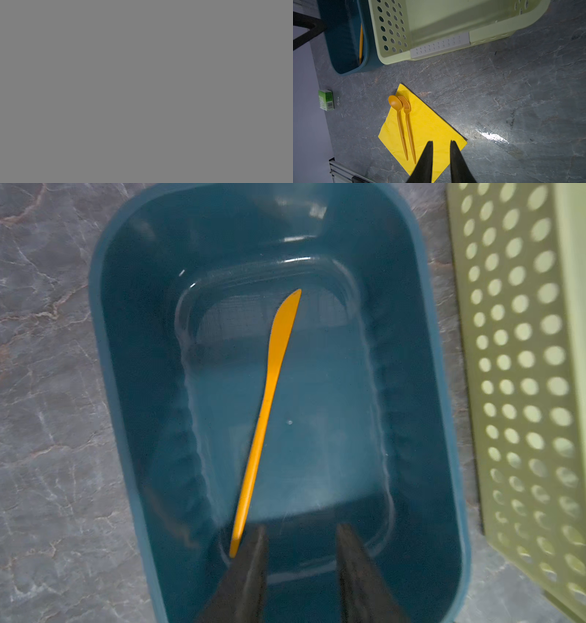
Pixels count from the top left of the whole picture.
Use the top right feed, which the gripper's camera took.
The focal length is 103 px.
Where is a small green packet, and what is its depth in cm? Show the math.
Pixel: (326, 100)
Edges: (324, 90), (327, 110)
Size in the image = √((327 - 324)² + (110 - 90)²) = 20 px
Actual size ≈ 8.1 cm
Depth = focal length × actual size / size in the image = 103 × 8.1 / 20 = 41.7 cm
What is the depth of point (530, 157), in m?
0.171
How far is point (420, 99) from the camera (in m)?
0.247
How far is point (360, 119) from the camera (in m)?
0.369
